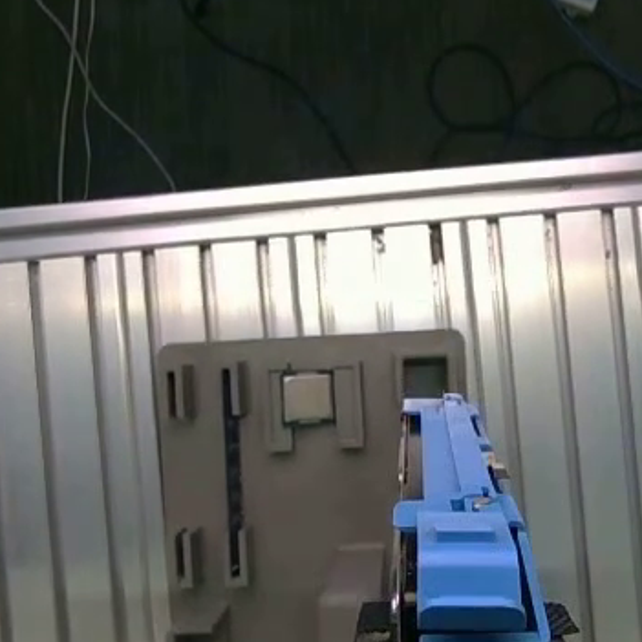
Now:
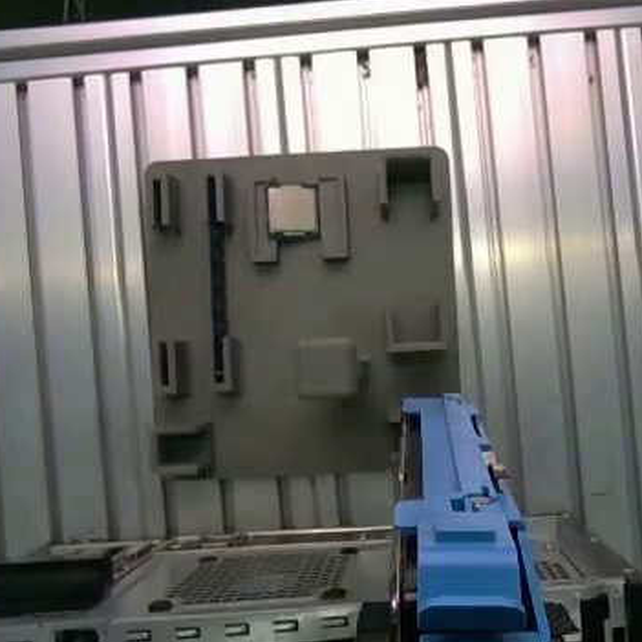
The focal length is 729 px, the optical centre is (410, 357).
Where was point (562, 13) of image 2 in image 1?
[577, 189]
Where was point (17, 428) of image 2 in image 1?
[31, 612]
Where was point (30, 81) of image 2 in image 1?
[42, 260]
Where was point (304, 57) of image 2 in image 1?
[318, 235]
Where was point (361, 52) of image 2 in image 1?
[376, 229]
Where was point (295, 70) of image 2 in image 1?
[309, 248]
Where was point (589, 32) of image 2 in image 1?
[606, 208]
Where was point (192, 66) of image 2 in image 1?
[205, 244]
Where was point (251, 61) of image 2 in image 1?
[264, 239]
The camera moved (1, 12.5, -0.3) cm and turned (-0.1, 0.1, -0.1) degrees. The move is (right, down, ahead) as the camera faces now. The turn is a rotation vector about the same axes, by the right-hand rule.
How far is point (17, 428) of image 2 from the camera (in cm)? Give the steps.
Same point in image 1: (31, 612)
Lens distortion: small
Without the rotation = (31, 612) rotated by (0.1, -0.1, 0.1) degrees = (29, 610)
Shift in y = 610 − 428 = 182 px
Pixels from centre = 610 − 357 = 253 px
Depth = (focal length × move down − pixels from centre × move ahead) ÷ shift = (729 × 12.5 − 253 × (-0.3)) ÷ 182 = (9112.5 − (-75.9)) ÷ 182 = 9188.4 ÷ 182 = 50.5 cm
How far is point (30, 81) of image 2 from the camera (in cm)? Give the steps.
Same point in image 1: (42, 260)
Lens distortion: small
Without the rotation = (42, 260) rotated by (0.1, -0.1, 0.1) degrees = (40, 258)
Shift in y = 258 − 81 = 177 px
Pixels from centre = 258 − 357 = -99 px
Depth = (focal length × move down − pixels from centre × move ahead) ÷ shift = (729 × 12.5 − (-99) × (-0.3)) ÷ 177 = (9112.5 − 29.7) ÷ 177 = 9082.8 ÷ 177 = 51.3 cm
